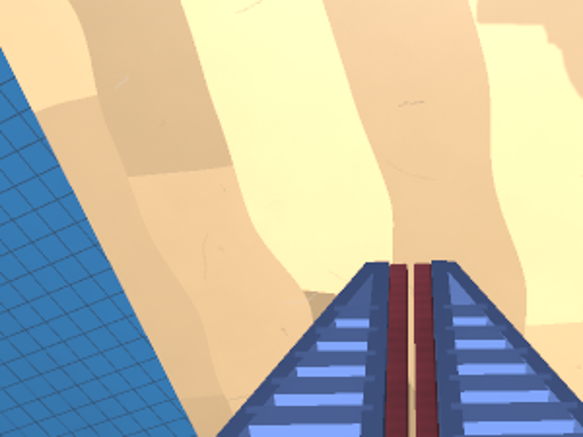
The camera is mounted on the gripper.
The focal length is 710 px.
Measured from the camera, the closer of the surface at <502, 26> and the surface at <214, 82> is the surface at <502, 26>.
The camera is separated from the surface at <216, 152> by 331mm.
In camera coordinates, the surface at <405, 12> has a depth of 270mm.
Measured from the camera, the surface at <164, 6> is 295mm away.
